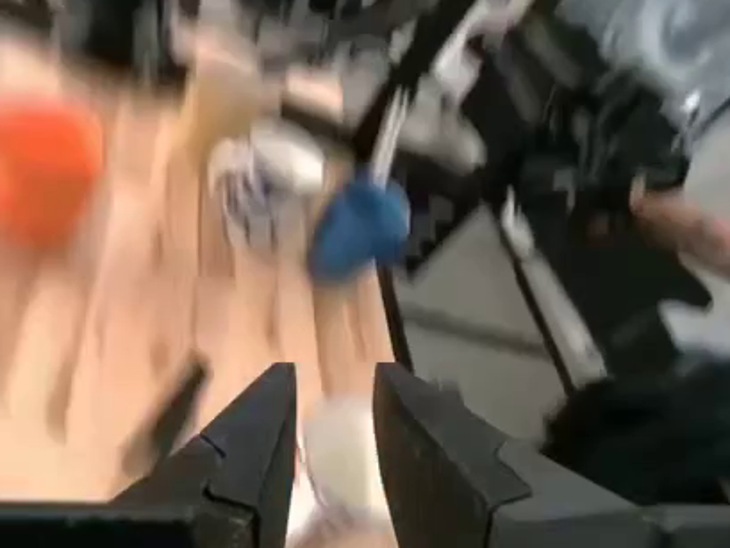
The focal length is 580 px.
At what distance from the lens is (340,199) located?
0.585 m

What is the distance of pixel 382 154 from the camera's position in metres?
0.805

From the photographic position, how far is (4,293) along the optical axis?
1.395ft

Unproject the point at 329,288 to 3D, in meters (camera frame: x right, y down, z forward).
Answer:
(-0.042, 0.016, 0.642)

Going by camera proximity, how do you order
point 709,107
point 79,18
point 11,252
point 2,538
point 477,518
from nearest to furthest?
point 2,538
point 477,518
point 11,252
point 79,18
point 709,107

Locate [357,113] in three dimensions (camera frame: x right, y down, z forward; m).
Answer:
(-0.013, -0.226, 0.825)

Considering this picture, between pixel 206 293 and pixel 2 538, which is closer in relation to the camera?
pixel 2 538

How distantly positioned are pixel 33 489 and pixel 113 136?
0.412 meters

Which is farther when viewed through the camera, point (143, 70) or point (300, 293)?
point (143, 70)

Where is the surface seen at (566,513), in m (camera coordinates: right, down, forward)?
(0.019, 0.023, 0.058)

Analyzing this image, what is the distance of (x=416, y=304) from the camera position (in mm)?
2219

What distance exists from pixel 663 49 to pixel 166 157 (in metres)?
2.429

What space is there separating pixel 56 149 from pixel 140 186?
154 mm

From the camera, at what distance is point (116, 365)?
17.42 inches

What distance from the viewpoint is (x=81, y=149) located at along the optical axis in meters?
0.439

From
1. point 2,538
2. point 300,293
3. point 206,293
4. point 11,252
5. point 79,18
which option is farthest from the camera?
point 79,18

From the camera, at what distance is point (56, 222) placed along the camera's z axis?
44.2cm

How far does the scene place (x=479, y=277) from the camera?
257.2 cm

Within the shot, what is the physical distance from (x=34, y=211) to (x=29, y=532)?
0.464m

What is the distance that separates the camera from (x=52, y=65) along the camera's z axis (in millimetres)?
628

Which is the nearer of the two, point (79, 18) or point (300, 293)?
point (300, 293)

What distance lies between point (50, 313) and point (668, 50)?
2.634 m

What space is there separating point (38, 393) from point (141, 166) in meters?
0.290
